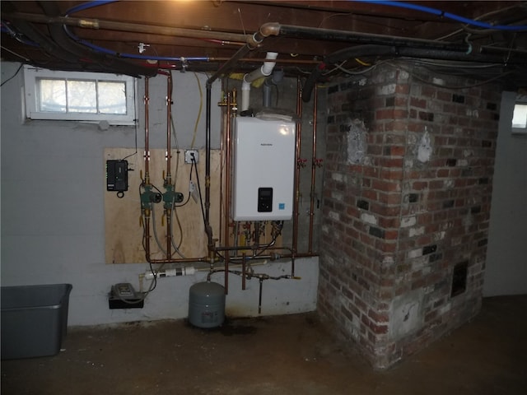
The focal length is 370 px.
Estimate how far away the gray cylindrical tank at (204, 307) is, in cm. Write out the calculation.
Opposite edges: (206, 281), (206, 328)
Actual size ≈ 37.4 cm
Apparent size = 328 − 281 = 47 px
Depth = focal length × actual size ÷ apparent size = 370 × 37.4 ÷ 47 = 294.4 cm
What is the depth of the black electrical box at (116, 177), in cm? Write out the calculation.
Opposite edges: (117, 159), (117, 191)
Actual size ≈ 24.4 cm
Apparent size = 191 − 159 = 32 px
Depth = focal length × actual size ÷ apparent size = 370 × 24.4 ÷ 32 = 282.1 cm
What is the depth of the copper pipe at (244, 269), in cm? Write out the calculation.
Opposite edges: (244, 253), (243, 290)
Actual size ≈ 30.8 cm
Apparent size = √((244 − 243)² + (290 − 253)²) = 37 px
Depth = focal length × actual size ÷ apparent size = 370 × 30.8 ÷ 37 = 308.0 cm
